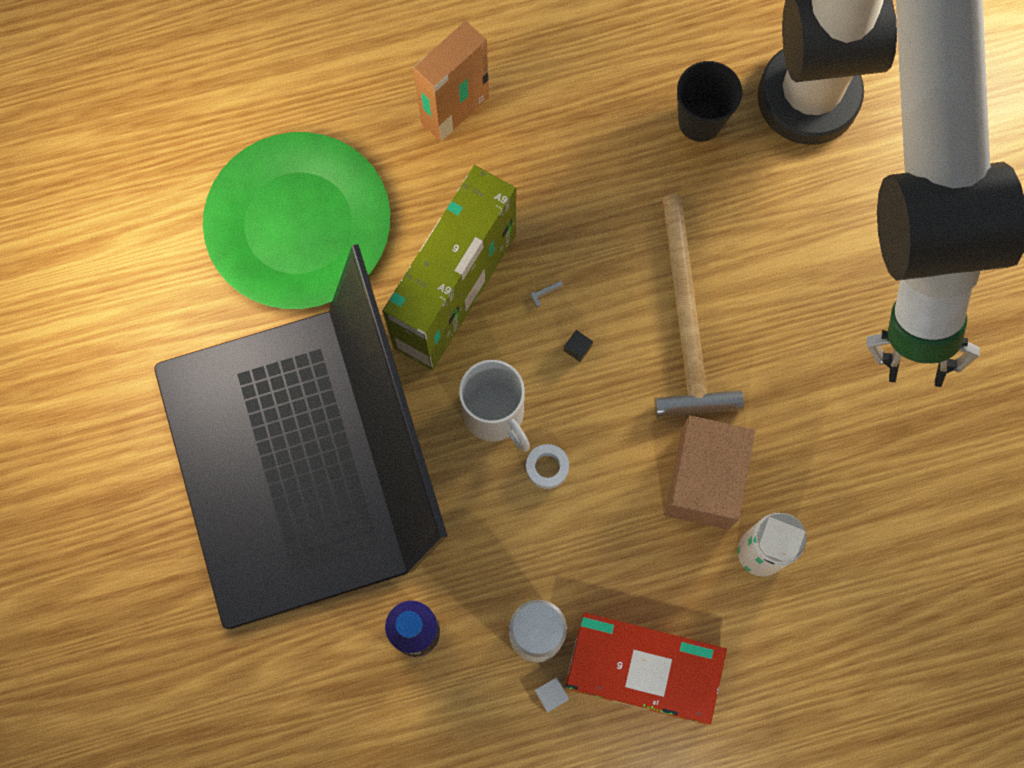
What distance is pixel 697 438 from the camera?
175.0 centimetres

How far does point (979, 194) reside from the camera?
4.513 feet

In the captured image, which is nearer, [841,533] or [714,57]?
[841,533]

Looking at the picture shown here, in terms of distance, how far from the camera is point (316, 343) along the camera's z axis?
6.088 ft

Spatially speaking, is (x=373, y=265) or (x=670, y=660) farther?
(x=373, y=265)

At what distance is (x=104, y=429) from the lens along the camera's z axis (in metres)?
1.841

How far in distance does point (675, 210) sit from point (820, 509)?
42.8cm

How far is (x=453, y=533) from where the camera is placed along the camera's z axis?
1.810m

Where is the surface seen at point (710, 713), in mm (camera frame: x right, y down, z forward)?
(233, 387, 1697)

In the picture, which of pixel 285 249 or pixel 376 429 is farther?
pixel 285 249

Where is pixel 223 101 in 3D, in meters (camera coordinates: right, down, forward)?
(-0.389, -0.381, 1.948)

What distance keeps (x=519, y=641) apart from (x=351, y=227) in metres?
0.600

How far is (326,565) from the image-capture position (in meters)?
1.788

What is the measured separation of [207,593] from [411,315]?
0.439 m

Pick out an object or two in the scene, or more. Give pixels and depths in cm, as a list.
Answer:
- box (452, 80): 180.0 cm

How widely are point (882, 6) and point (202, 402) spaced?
3.176 ft

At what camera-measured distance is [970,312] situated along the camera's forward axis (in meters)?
1.879

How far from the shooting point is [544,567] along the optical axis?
5.905ft
